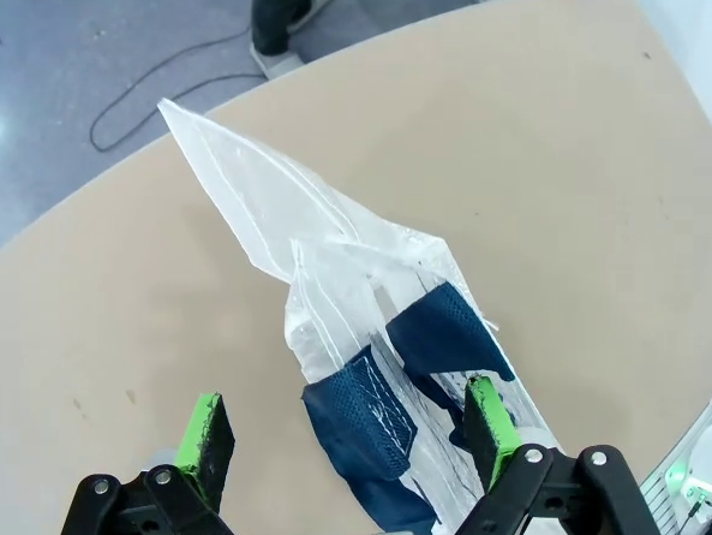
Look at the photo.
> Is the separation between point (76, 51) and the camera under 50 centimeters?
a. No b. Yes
a
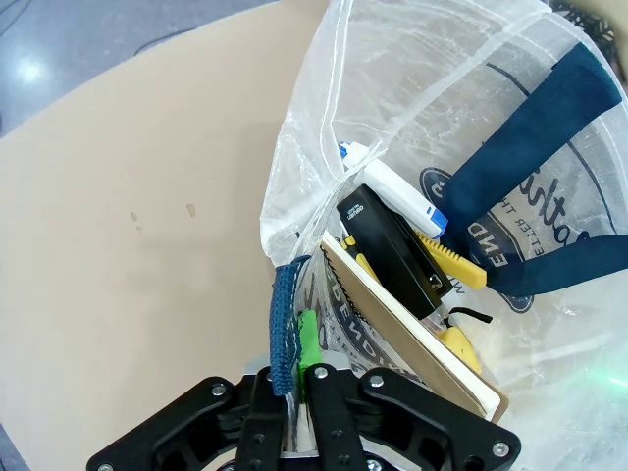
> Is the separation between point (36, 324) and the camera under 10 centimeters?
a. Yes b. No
b
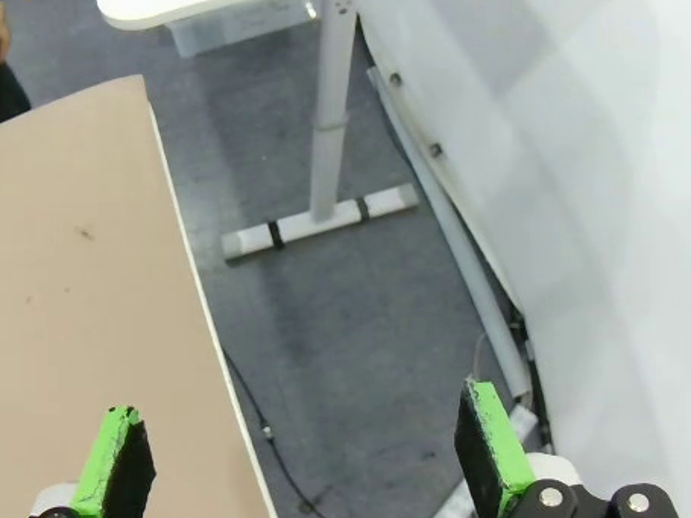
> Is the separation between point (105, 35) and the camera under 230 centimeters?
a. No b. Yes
b
